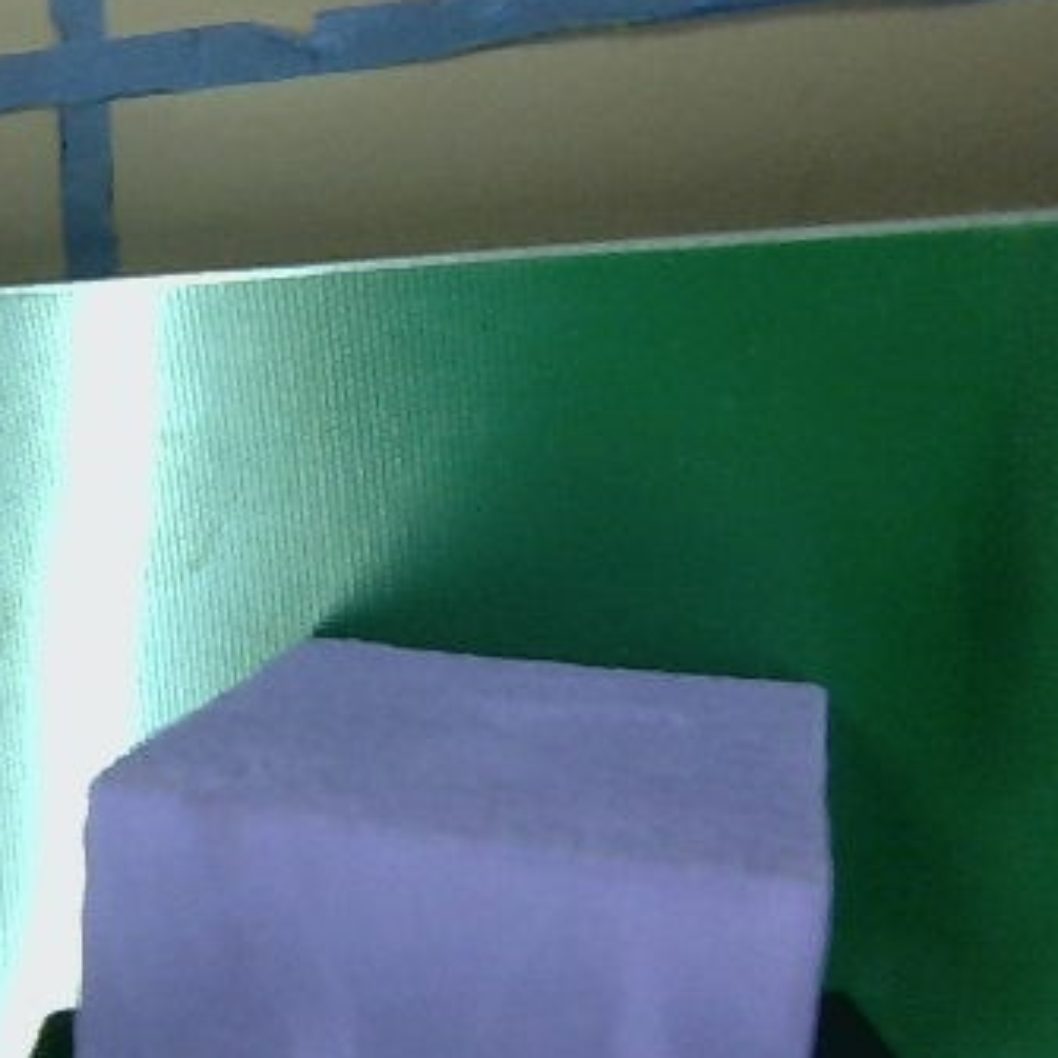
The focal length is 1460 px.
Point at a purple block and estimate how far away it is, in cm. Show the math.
Pixel: (446, 1002)
Endpoints: (86, 967), (819, 967)
Size in pixels = 819 - 86 = 733 px
True size: about 6.0 cm
Distance = focal length * true size / size in pixels = 1460 * 6.0 / 733 = 12.0 cm
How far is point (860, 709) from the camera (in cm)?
15.4
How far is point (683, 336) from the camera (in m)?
0.151
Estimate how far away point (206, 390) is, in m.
0.169
